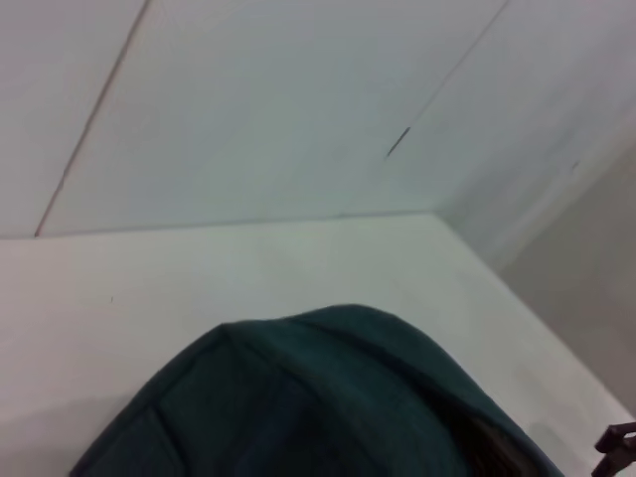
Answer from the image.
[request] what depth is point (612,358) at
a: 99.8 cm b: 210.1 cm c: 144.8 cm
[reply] c
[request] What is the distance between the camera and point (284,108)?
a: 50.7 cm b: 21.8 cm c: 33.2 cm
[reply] a
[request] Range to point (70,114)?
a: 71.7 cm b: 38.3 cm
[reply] b
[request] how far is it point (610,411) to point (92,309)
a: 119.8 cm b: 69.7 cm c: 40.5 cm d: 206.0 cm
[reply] b
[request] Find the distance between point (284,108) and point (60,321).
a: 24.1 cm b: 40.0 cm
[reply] a
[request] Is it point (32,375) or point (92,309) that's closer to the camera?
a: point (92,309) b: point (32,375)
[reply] b
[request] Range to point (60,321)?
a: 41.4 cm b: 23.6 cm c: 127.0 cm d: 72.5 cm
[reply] a
